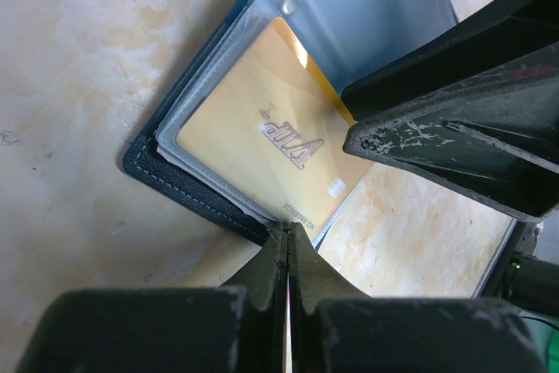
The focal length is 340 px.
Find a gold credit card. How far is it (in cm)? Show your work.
Pixel: (262, 132)
Edge pixels: (241, 191), (329, 83)
Size in pixels = √((329 − 241)² + (191 − 83)²) = 139 px
Actual size ≈ 5.5 cm
Distance from the camera = focal length × actual size ÷ size in pixels = 340 × 5.5 ÷ 139 = 13.5 cm
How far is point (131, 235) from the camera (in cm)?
11.2
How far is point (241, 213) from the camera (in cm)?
13.4
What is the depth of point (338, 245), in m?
0.19
